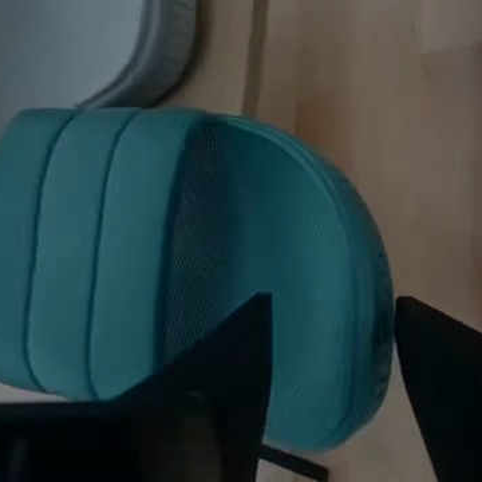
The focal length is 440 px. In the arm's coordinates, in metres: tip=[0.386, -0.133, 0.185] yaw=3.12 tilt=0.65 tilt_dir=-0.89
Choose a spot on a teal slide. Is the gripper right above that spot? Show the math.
Teal slide: pixel (129, 216)
Spot straight below the gripper: (342, 319)
Offset right in the image ≈ -0.058 m
Offset up in the image ≈ 0.029 m
Image right, in the arm's axes = (cos(yaw), sin(yaw)) = (cos(3.12), sin(3.12)) = (-1.000, 0.022)
Image up, in the arm's axes = (-sin(yaw), cos(yaw)) = (-0.022, -1.000)
Move = offset right · image right + offset up · image up = -0.058 · (-1.000, 0.022) + 0.029 · (-0.022, -1.000) = (0.057, -0.030) m
New position = tip + move = (0.386, -0.133) + (0.057, -0.030) = (0.443, -0.163) m
Length of the move = √(0.057² + (-0.030)²) = 0.064 m
Lined up (within 0.02 m)? 0.064 ≥ 0.02, so no
